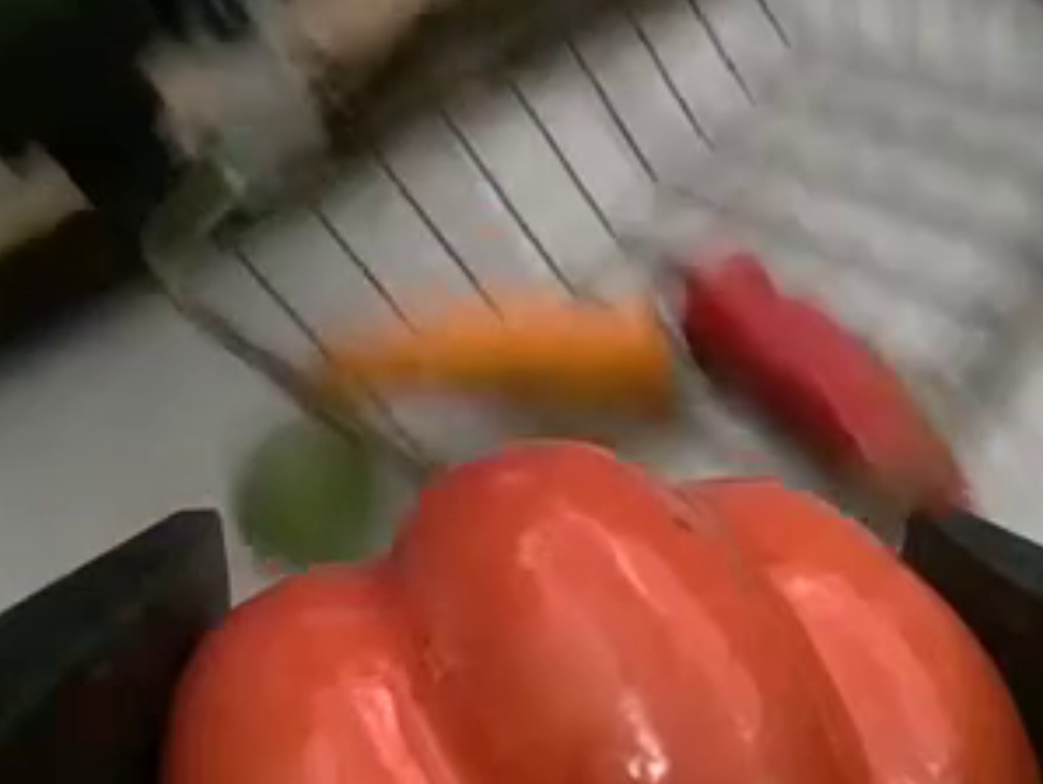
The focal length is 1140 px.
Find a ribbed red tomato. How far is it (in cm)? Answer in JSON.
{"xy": [600, 750], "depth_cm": 6.7}
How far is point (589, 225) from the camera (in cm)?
46.5
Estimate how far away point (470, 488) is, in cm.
8.3
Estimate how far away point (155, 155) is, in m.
0.489
